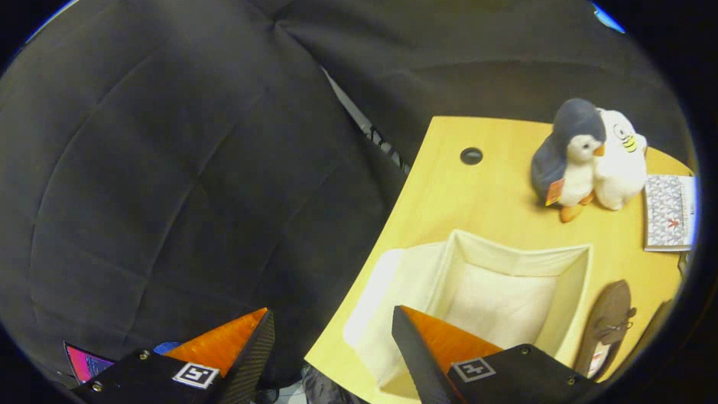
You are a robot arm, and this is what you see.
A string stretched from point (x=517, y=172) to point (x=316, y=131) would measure 596 millimeters.
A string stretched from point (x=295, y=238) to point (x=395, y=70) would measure 695 millimeters.
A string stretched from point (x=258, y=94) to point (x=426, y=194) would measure 545 millimeters.
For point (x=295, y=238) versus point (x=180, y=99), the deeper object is point (x=295, y=238).
